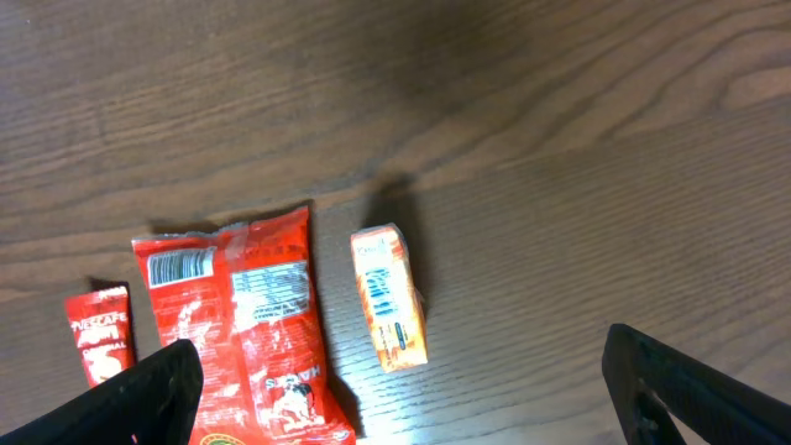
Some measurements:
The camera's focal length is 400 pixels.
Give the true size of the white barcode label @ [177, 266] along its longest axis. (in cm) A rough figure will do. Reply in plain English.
End to end, the white barcode label @ [177, 266] spans about 4 centimeters.
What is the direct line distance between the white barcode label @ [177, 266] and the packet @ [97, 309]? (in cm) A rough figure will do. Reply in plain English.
As the crow flies, the white barcode label @ [177, 266] to the packet @ [97, 309] is 8 centimeters.
